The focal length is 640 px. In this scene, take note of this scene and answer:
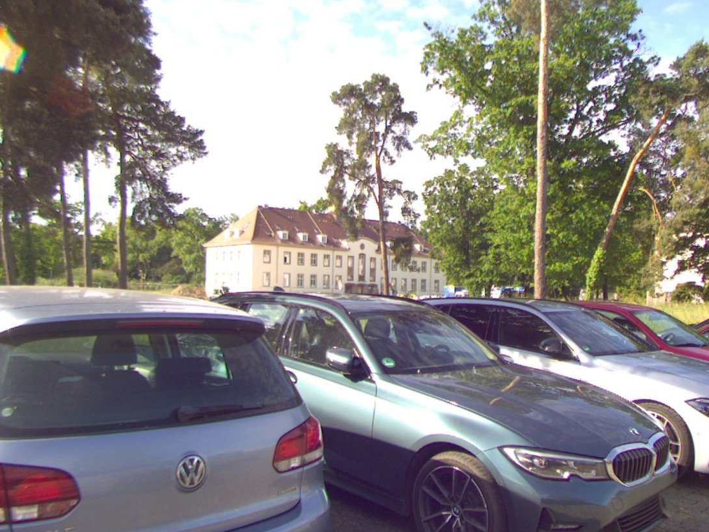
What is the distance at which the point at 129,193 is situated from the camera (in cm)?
4864

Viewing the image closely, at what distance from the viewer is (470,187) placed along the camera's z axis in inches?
3080

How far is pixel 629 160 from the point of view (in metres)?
48.6

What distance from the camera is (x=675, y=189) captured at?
4775cm

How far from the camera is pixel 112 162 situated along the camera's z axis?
143 ft

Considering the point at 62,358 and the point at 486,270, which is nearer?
the point at 62,358

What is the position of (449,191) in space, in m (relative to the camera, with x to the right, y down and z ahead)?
(11.85, -8.79, 79.22)

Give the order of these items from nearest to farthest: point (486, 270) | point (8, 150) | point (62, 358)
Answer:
point (62, 358)
point (8, 150)
point (486, 270)

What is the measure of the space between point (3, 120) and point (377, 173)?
53.9m

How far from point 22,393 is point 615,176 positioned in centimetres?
5419

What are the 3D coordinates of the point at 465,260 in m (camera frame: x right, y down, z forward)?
(13.77, -0.60, 78.97)

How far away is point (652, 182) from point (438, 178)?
34075 millimetres

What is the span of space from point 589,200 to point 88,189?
35.5 m

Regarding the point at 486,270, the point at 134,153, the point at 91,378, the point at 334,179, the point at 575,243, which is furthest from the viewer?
the point at 486,270

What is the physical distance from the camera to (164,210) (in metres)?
47.9

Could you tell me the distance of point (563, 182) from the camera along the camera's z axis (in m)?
51.5

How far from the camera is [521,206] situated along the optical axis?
51.2 meters

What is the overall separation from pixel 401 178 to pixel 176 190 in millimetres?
22017

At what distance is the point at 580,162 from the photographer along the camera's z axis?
2009 inches

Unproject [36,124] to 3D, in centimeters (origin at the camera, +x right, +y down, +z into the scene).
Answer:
(-362, -155, 752)

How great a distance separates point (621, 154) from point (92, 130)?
2126 inches

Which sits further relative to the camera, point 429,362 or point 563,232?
point 563,232
